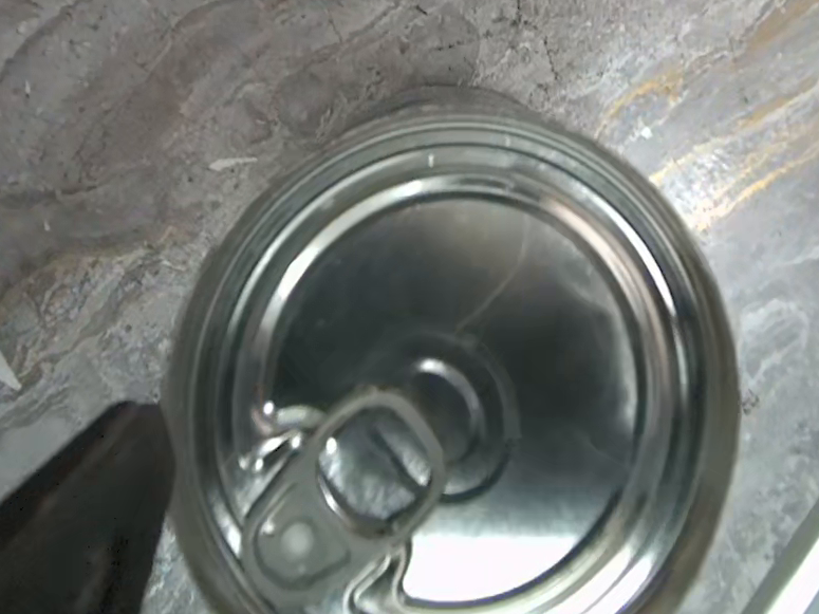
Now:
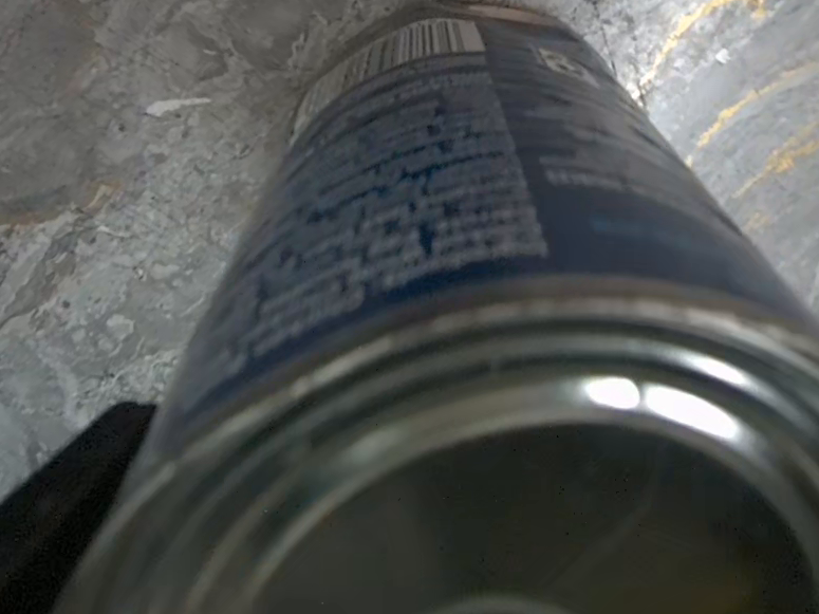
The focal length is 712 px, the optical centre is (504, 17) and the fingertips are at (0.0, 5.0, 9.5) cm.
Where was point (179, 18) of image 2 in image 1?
[241, 96]
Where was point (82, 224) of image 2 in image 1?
[151, 258]
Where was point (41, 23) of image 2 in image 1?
[143, 98]
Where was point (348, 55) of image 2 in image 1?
[361, 124]
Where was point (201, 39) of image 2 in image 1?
[255, 112]
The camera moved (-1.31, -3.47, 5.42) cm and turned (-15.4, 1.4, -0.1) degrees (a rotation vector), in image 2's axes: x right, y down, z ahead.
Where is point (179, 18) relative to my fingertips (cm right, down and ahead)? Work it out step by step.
In image 1: (241, 96)
Lens distortion: small
Without the rotation = (241, 96) rotated by (15.4, -1.4, 0.1) degrees = (219, -97)
Disparity in y = -97 - 18 = -115 px
Pixels from centre = -97 - 17 = -114 px
Depth = (focal length * move down - pixels from centre * move ahead) / disparity = (712 * (-3.47) - (-114) * 5.42) / (-115) = (-2470.64 - (-617.88)) / (-115) = -1852.76 / (-115) = 16.1 cm
Right of the camera = (x - centre x) * depth / focal length = (179 - 504) * 16.1 / 712 = -7.3 cm
Down from the camera = (y - centre y) * depth / focal length = (18 - 17) * 16.1 / 712 = 0.0 cm
Offset = (right, down, depth) - fingertips = (-7.3, 0.0, 16.1) - (0.0, 5.0, 9.5) = (-7.3, -5.0, 6.6) cm
Would the fingertips close on that exact spot? no
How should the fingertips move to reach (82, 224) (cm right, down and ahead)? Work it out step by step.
In image 1: (151, 258)
Lens distortion: small
Without the rotation = (151, 258) rotated by (15.4, -1.4, 0.1) degrees = (148, 59)
Disparity in y = 59 - 224 = -165 px
Pixels from centre = 59 - 17 = 42 px
Depth = (focal length * move down - pixels from centre * move ahead) / disparity = (712 * (-3.47) - 42 * 5.42) / (-165) = (-2470.64 - 227.64) / (-165) = -2698.28 / (-165) = 16.4 cm
Right of the camera ~ -9.7 cm
Down from the camera ~ 4.5 cm
Offset = (right, down, depth) - fingertips = (-9.7, 4.5, 16.4) - (0.0, 5.0, 9.5) = (-9.7, -0.5, 6.9) cm
Would the fingertips close on that exact spot? no
